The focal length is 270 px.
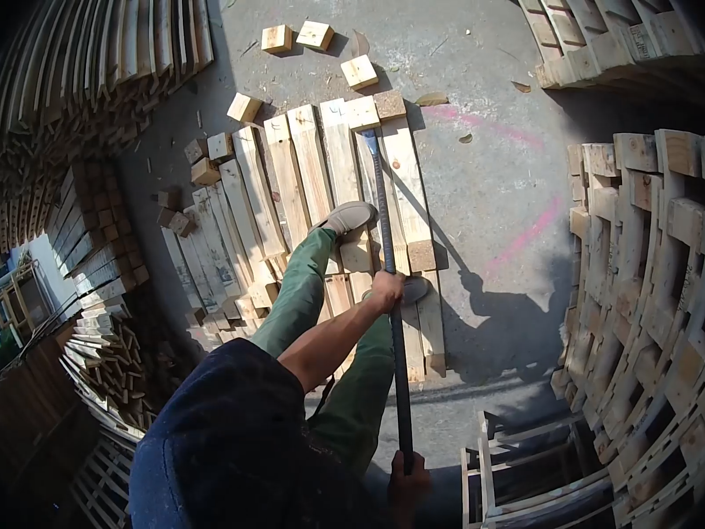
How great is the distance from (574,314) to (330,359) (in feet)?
3.599

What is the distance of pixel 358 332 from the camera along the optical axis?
18.90 inches

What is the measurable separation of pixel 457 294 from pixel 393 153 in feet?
2.054

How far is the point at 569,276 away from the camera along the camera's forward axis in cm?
93.9

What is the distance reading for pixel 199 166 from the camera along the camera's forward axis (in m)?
0.981

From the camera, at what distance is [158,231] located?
1.268 metres

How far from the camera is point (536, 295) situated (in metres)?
1.006

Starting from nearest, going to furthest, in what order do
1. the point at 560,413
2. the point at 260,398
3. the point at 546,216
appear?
the point at 260,398
the point at 546,216
the point at 560,413

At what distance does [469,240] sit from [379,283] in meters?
0.591

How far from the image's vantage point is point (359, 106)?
0.803 m

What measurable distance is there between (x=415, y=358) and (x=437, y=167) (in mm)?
842

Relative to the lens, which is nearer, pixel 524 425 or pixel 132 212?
pixel 132 212

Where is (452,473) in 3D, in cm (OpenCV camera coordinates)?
(90.6, 191.9, 180.6)

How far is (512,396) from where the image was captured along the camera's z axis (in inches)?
51.60

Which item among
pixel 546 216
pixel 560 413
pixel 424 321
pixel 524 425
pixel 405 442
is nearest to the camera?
pixel 405 442

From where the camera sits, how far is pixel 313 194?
3.328ft

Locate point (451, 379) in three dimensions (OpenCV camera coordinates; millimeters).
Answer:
(525, 612, 1281)

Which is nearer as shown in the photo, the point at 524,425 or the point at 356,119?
the point at 356,119

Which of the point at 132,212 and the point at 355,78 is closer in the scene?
the point at 355,78

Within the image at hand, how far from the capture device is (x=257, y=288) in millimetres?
1162

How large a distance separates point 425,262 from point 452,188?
0.299 m

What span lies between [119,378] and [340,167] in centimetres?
185.4

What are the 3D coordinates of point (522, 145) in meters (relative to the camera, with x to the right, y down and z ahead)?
(0.649, -0.457, 0.812)
